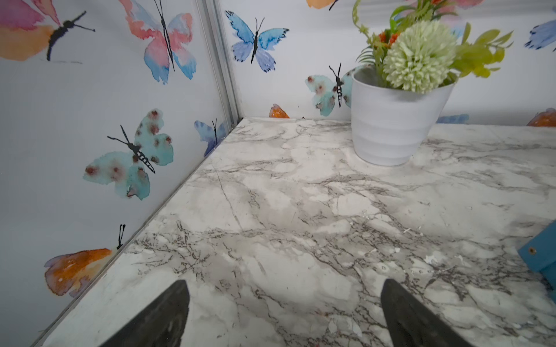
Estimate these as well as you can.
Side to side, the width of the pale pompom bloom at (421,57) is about 0.059 m.
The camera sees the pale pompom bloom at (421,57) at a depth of 0.192 m.
